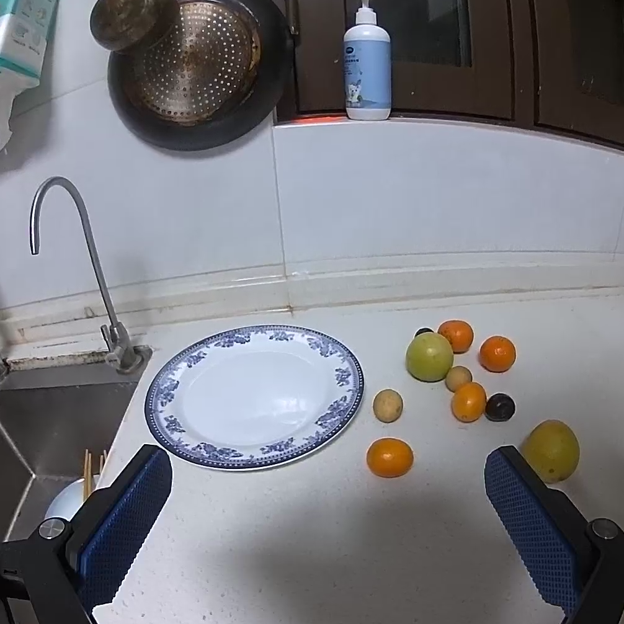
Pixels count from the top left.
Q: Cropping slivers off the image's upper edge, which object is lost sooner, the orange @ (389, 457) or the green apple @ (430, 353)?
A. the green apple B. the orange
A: A
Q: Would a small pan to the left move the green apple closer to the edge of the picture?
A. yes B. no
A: A
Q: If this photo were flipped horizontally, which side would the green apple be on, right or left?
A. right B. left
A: B
